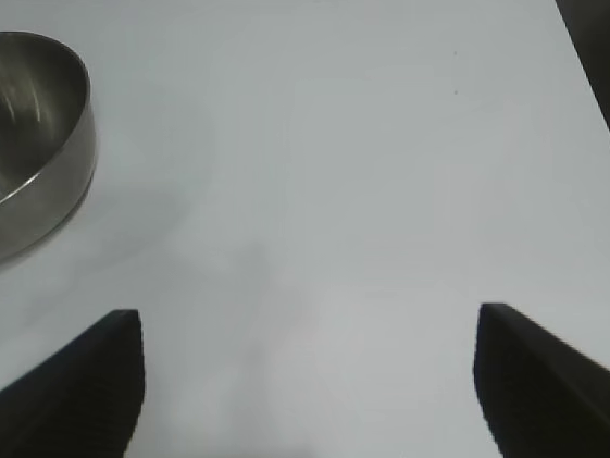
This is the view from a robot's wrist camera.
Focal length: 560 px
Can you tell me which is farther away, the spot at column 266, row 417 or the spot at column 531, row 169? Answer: The spot at column 531, row 169
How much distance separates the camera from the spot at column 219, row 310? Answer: ~14.6 in
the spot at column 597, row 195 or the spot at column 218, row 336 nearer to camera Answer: The spot at column 218, row 336
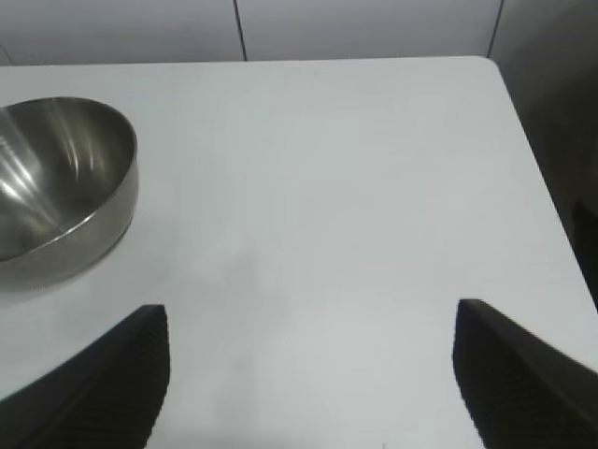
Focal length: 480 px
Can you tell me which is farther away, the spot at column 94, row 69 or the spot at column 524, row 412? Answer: The spot at column 94, row 69
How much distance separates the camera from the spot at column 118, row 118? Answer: ~17.8 in
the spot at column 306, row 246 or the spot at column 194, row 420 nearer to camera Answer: The spot at column 194, row 420
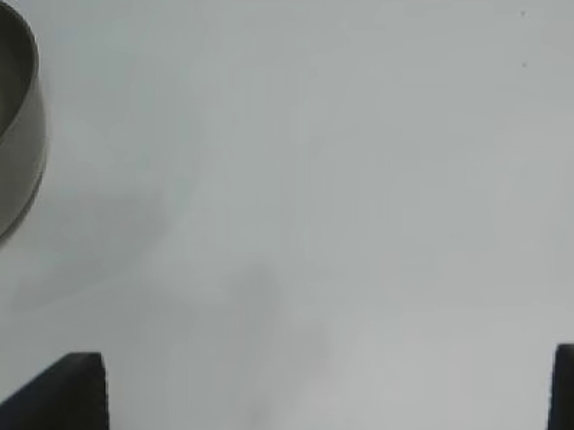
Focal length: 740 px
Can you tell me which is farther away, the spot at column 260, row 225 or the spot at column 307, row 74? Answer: The spot at column 307, row 74
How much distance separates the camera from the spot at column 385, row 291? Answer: ~15.3 in
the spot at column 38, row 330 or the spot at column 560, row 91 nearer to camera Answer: The spot at column 38, row 330
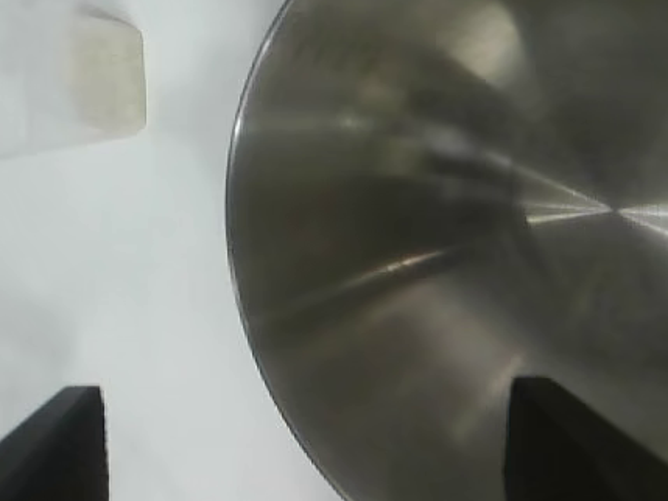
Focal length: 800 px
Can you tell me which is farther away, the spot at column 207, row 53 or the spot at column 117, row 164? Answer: The spot at column 117, row 164
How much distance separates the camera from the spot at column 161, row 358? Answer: ~15.1 in
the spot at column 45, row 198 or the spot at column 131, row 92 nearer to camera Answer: The spot at column 131, row 92
